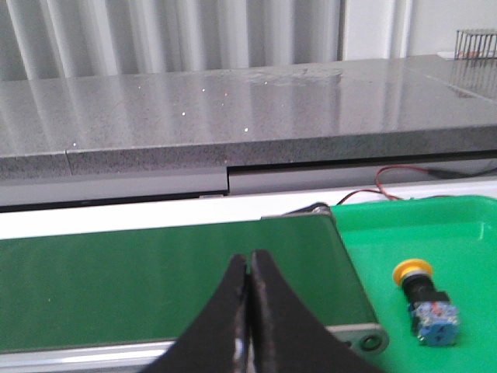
What's the horizontal offset of the bright green tray at pixel (449, 231) from the tool tip in this view?
[A] left 9.8 inches
[B] right 9.8 inches
[B] right 9.8 inches
Along the gripper's forward direction, how far do the fingertips have left to the bright green tray at pixel (449, 231)?
[A] 26.1 inches
[B] 13.2 inches
[B] 13.2 inches
